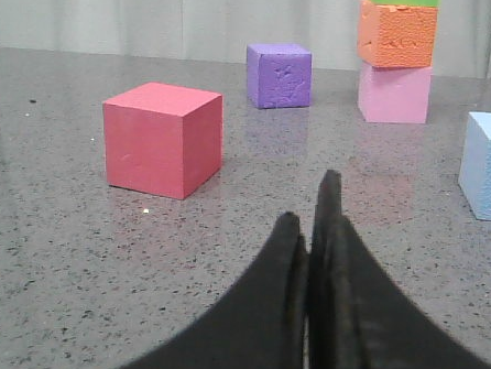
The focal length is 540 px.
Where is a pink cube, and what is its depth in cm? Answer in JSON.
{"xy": [162, 127], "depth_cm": 35.4}
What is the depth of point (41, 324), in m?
0.246
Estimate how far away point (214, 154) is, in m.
0.404
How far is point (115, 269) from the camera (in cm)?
29.0
